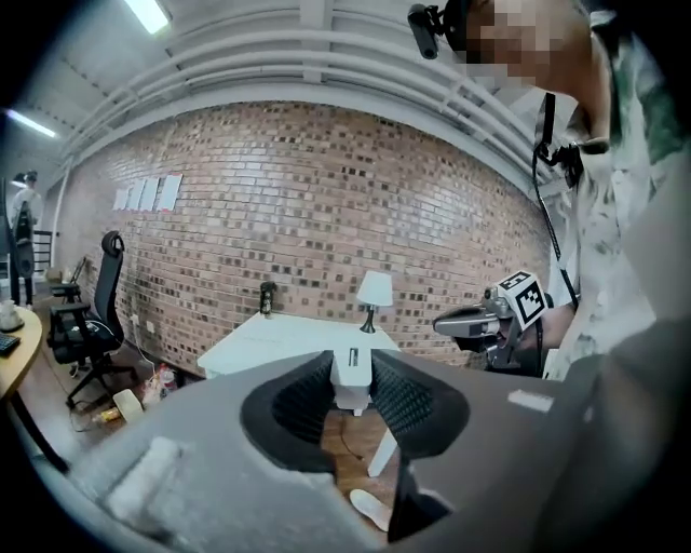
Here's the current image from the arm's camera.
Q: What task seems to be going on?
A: A person seems to be using hand-held grippers near a white table, perhaps to record a demonstration.
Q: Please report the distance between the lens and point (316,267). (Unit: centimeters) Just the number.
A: 99.5
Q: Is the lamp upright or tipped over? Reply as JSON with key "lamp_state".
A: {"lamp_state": "upright"}
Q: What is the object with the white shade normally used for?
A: It is normally used to light up a room or desk.
